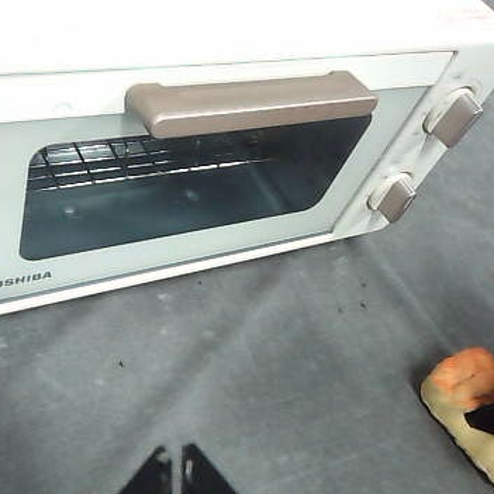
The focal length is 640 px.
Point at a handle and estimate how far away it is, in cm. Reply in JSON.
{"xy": [244, 106], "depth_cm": 29.8}
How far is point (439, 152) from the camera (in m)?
0.475
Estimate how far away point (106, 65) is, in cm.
27.4
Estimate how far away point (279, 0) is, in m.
0.338
